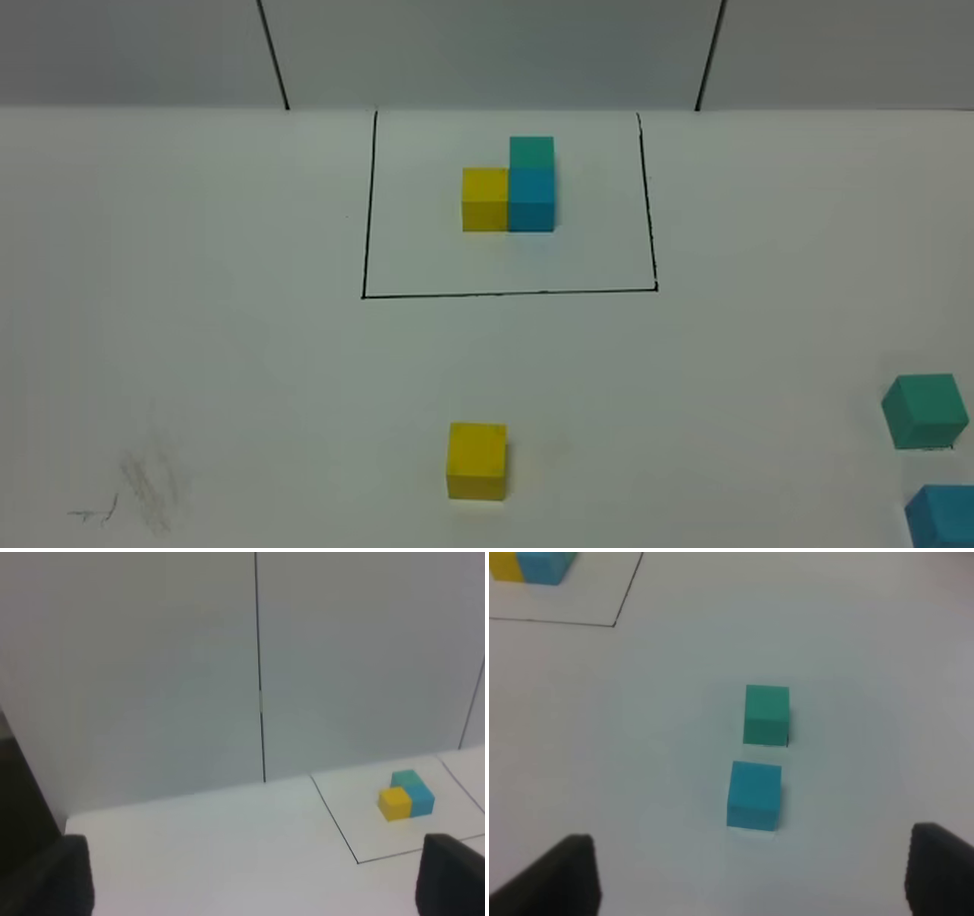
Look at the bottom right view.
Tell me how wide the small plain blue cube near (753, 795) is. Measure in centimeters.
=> roughly 4.1cm
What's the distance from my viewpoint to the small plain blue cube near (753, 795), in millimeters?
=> Its depth is about 358mm.
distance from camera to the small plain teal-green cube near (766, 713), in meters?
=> Maybe 0.410m.
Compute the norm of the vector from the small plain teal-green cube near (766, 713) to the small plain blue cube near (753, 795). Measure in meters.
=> It comes to 0.085m.
